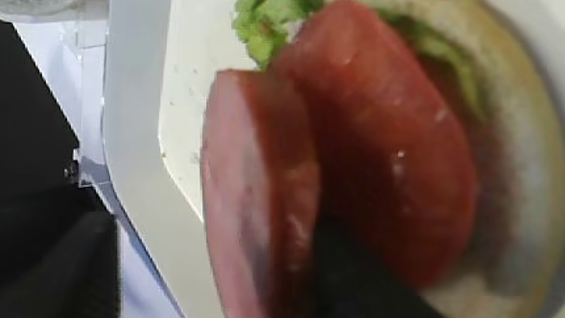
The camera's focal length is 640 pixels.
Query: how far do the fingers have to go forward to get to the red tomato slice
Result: ~1.3 centimetres
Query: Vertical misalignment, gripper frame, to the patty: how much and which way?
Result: Up 1.2 centimetres
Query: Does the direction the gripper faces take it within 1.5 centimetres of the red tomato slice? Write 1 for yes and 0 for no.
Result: 0
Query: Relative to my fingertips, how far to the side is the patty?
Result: Right 0.8 centimetres
